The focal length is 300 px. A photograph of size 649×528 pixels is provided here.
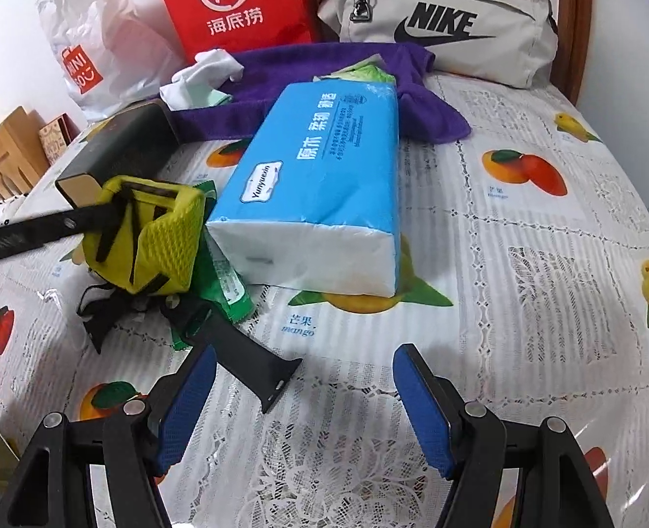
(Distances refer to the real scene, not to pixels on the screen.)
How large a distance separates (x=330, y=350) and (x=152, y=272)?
4.18 inches

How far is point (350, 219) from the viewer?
0.123 meters

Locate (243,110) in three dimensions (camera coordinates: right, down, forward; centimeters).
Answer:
(-7.3, -14.3, 24.8)

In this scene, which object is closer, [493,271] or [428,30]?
[493,271]

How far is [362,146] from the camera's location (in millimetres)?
146

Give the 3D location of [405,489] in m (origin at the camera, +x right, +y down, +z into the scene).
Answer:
(0.037, 0.098, 0.102)

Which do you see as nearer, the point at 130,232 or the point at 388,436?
the point at 388,436

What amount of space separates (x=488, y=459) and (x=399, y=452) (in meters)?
0.072

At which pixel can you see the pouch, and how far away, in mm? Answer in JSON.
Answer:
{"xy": [156, 234], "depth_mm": 143}

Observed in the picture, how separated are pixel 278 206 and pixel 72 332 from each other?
0.631 ft

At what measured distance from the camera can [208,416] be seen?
0.435 feet

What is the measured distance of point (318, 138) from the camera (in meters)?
0.153

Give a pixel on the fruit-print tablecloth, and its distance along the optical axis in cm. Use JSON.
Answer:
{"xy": [519, 254], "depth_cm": 16.5}

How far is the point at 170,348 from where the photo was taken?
156 millimetres

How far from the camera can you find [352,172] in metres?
0.136

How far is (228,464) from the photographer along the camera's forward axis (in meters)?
0.117

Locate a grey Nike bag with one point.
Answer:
[446, 17]

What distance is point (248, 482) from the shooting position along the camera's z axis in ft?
0.365

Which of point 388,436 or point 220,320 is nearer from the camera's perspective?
point 388,436

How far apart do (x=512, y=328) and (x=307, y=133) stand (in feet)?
0.510

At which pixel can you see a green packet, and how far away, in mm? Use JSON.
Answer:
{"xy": [225, 279], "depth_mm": 171}

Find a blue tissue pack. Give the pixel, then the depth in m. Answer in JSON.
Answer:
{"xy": [323, 165], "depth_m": 0.139}

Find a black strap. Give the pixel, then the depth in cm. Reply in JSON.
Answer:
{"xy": [240, 352], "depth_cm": 14.9}
